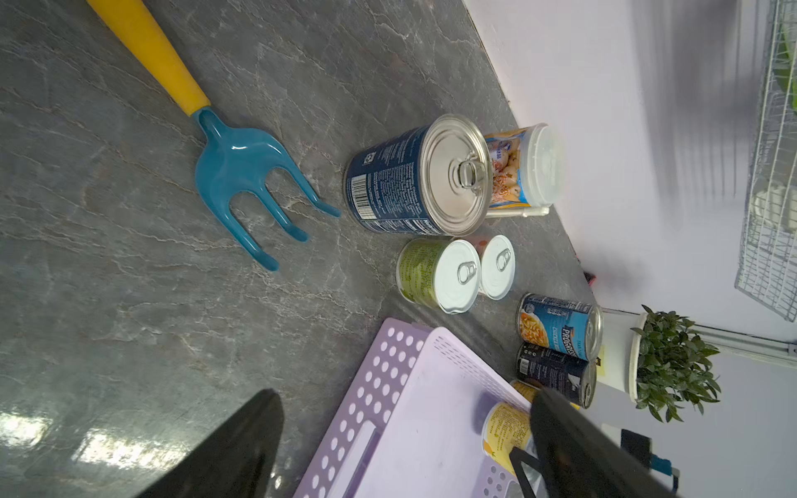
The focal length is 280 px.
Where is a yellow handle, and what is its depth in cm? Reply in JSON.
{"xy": [125, 16], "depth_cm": 16.0}
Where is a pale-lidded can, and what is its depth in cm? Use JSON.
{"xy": [419, 180], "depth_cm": 19.2}
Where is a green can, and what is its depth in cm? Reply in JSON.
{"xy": [438, 267], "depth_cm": 27.4}
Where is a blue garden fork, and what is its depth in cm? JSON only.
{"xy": [242, 152], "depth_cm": 20.7}
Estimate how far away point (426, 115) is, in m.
0.338
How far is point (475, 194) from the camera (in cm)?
23.0
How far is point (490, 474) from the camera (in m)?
0.436
